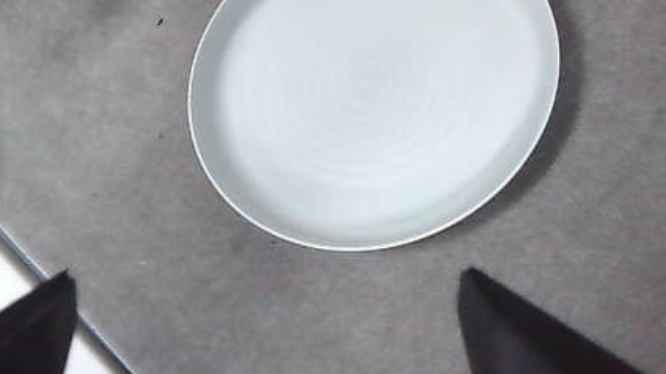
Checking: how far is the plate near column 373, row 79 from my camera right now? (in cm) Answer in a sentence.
The range from the camera to the plate near column 373, row 79 is 36.3 cm.
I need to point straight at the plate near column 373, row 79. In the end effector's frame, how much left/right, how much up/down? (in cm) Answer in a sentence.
It's 5.4 cm to the right and 3.8 cm down in the gripper's frame.
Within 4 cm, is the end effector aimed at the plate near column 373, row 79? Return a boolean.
False
